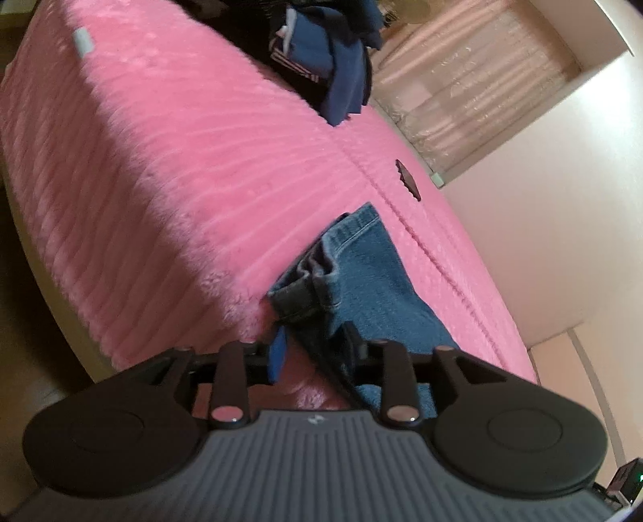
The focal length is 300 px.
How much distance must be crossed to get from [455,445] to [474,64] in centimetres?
253.2

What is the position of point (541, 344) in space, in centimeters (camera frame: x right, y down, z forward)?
(141.4, 54.5, 145.1)

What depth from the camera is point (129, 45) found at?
0.188m

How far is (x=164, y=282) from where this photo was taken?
0.165 m

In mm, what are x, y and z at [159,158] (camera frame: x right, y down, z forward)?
(-95, -60, 159)

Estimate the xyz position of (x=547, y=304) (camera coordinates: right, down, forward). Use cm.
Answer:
(138.1, 27.8, 139.7)

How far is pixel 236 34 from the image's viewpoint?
15.50 inches

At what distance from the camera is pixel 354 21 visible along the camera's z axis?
379 millimetres

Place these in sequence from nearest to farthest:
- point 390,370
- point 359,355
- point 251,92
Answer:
point 390,370
point 359,355
point 251,92

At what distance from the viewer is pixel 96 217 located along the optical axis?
171 millimetres

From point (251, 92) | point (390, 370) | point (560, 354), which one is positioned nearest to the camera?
point (390, 370)

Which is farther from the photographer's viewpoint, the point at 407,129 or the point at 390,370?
the point at 407,129

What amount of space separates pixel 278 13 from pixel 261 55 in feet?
0.265

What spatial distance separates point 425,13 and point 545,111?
982 millimetres

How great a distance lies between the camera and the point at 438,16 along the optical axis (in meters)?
1.654

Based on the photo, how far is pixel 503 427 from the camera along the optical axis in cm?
5.0

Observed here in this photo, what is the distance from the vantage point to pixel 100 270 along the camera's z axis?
7.24 inches

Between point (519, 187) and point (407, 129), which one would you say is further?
point (407, 129)

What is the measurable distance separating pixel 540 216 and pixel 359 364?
168.7 cm

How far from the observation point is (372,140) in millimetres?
719

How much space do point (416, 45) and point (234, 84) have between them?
2301mm

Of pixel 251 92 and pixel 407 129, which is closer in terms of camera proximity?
pixel 251 92

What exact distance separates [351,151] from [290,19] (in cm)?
25.0
